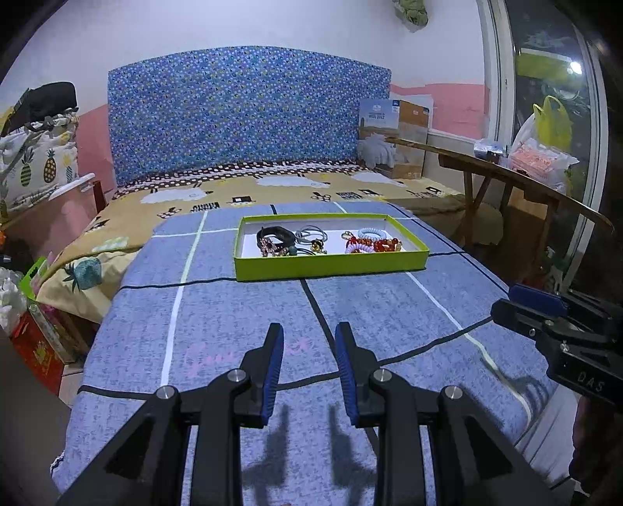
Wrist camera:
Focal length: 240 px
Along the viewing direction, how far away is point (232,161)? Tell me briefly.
Maybe 1.349 metres.
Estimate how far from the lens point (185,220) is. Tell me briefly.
Around 0.468 metres.
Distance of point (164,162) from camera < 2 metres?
yes
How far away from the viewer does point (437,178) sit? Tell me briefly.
Around 1.350 metres.
